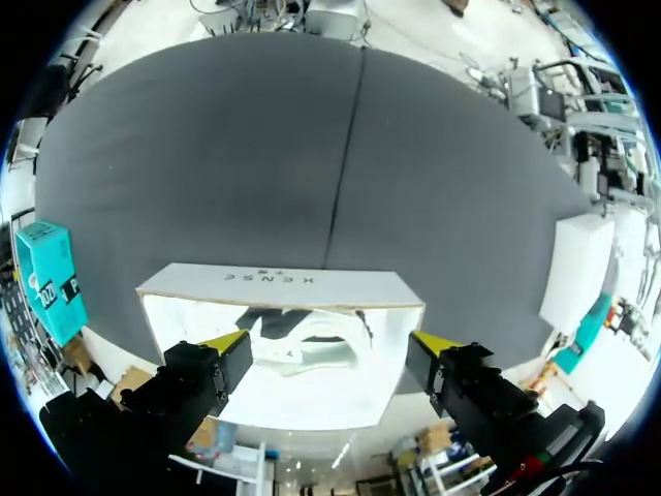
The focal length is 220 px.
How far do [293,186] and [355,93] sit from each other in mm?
165

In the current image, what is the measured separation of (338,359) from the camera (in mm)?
260

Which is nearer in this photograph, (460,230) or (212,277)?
(212,277)

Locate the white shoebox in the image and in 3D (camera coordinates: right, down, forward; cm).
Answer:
(275, 279), at (-7.5, 3.3, 27.8)

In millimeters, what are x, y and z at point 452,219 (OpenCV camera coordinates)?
(197, -57, 317)

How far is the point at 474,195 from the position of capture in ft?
1.012

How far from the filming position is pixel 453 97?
254 mm

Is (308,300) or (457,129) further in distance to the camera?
(457,129)

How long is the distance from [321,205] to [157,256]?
0.297 metres

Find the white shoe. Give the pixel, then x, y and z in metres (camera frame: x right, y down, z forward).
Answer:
(311, 333), at (-0.026, 0.097, 0.256)

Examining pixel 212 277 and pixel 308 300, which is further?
pixel 212 277

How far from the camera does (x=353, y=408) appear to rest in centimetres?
29.7

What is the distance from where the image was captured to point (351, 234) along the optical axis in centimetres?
31.0

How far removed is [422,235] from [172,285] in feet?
1.202

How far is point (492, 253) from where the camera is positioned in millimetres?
346

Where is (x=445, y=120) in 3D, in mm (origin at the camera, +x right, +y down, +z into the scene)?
(181, -215, 267)

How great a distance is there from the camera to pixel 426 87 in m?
0.248

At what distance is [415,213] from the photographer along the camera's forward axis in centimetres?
30.9

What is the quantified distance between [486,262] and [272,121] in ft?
1.460
